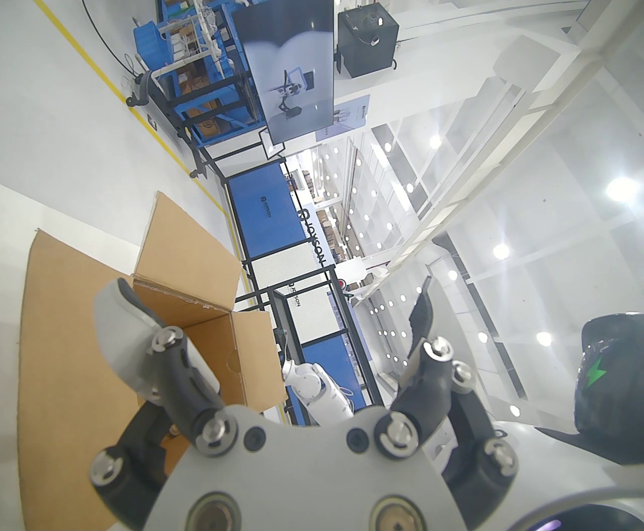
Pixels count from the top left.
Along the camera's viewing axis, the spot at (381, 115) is 3.710 m out.
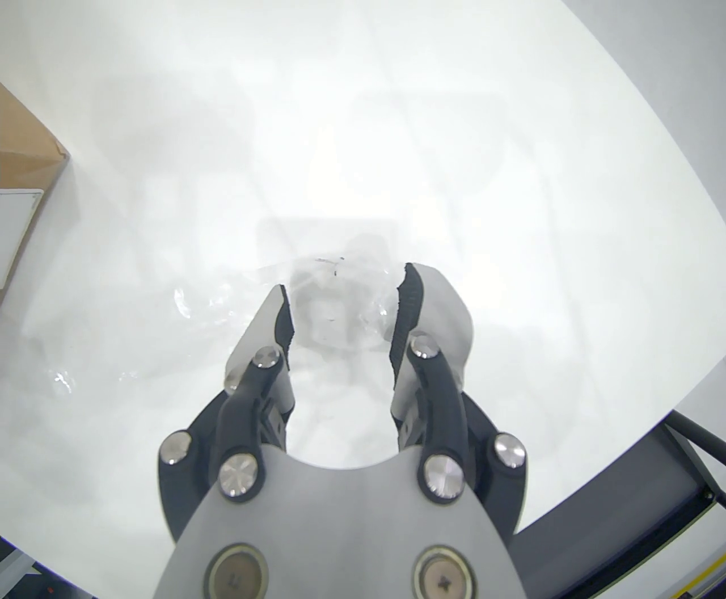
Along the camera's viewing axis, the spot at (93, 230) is 0.129 m out.
